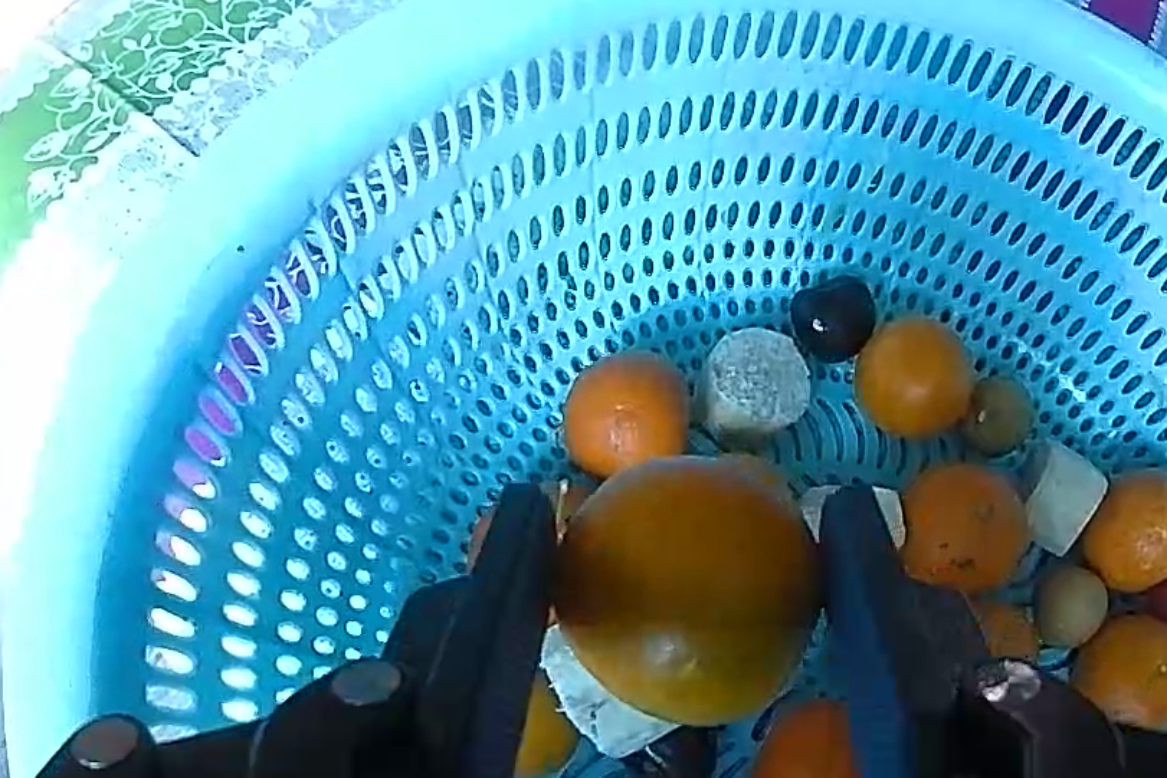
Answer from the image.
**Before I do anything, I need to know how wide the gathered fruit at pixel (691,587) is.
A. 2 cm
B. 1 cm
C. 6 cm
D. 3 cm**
D

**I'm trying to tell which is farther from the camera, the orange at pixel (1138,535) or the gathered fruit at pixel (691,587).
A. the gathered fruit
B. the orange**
B

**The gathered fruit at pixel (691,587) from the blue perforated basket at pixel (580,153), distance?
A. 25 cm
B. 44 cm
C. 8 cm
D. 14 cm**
D

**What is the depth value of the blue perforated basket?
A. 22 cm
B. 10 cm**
A

